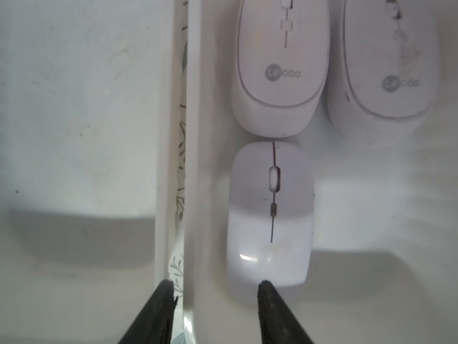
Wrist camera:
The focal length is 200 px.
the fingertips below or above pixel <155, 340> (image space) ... above
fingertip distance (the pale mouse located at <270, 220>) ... 5.1 cm
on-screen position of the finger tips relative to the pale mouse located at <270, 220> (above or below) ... below
